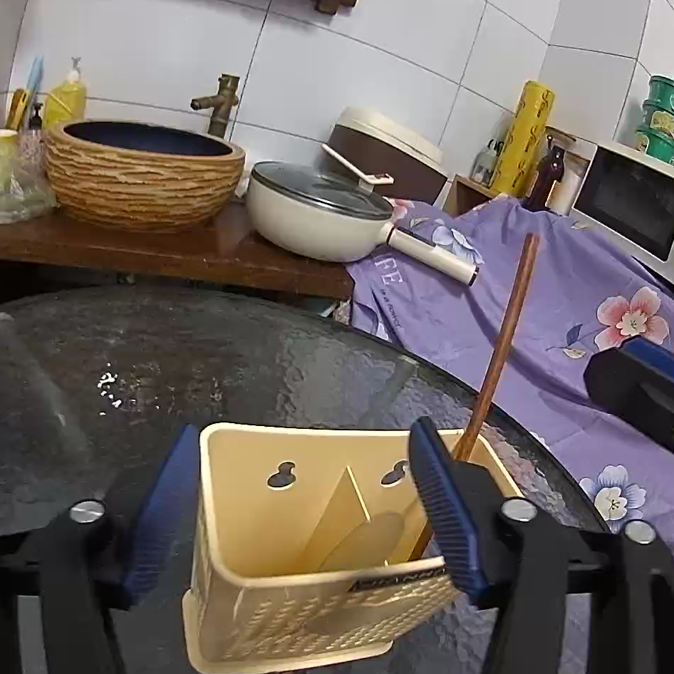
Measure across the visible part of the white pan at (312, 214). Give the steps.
Real size ≈ 39.5 cm
Opposite edges: (247, 194), (455, 256)
Size in the image = √((455 − 247)² + (256 − 194)²) = 217 px
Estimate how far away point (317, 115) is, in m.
1.05
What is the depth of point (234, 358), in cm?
47.9
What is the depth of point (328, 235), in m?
0.73
